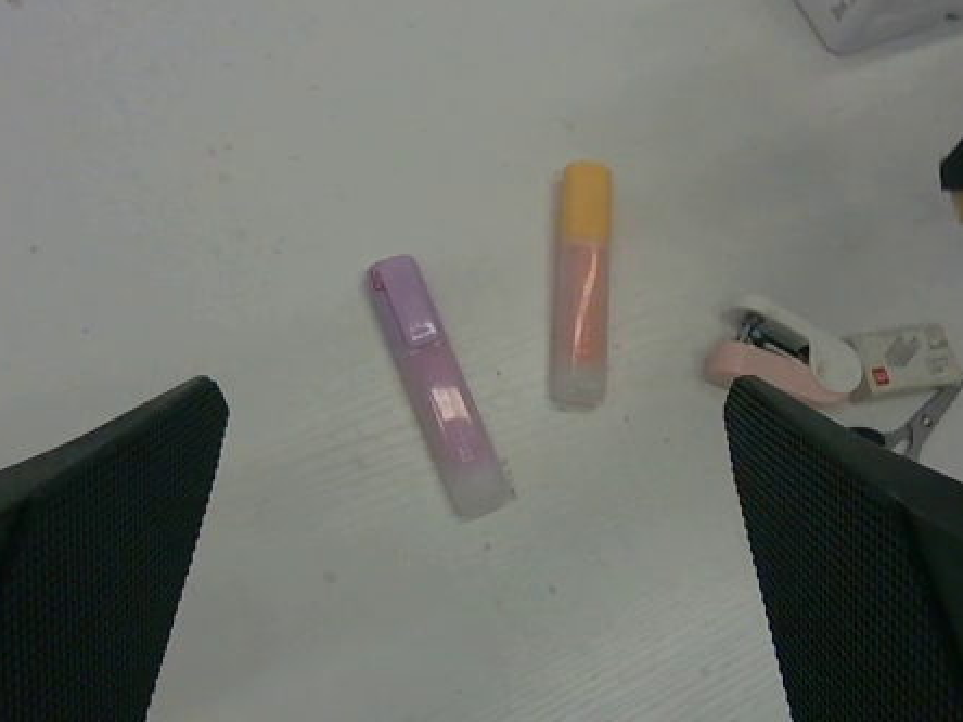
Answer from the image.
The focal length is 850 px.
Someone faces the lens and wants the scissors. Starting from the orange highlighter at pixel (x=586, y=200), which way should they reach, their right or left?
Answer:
left
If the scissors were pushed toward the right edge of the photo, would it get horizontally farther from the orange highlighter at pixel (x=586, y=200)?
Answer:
yes
